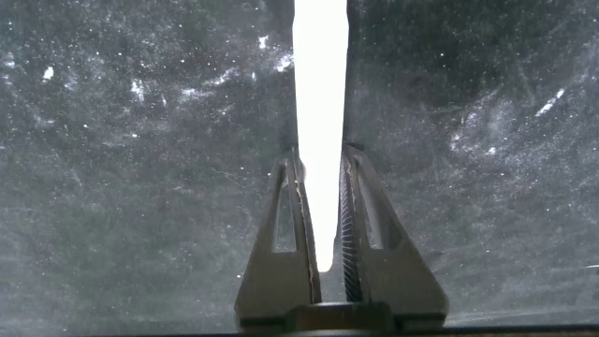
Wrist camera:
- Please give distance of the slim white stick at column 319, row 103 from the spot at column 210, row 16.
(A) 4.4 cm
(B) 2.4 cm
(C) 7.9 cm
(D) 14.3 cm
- A
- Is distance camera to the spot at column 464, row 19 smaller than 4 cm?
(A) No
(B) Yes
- A
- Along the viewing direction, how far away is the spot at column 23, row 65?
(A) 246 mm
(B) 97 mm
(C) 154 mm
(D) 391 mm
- B
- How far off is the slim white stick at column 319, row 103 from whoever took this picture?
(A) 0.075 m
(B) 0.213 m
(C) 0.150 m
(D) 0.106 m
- D
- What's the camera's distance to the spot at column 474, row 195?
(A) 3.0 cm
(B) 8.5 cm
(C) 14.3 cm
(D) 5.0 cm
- C
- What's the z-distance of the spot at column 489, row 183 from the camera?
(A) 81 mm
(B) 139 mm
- B
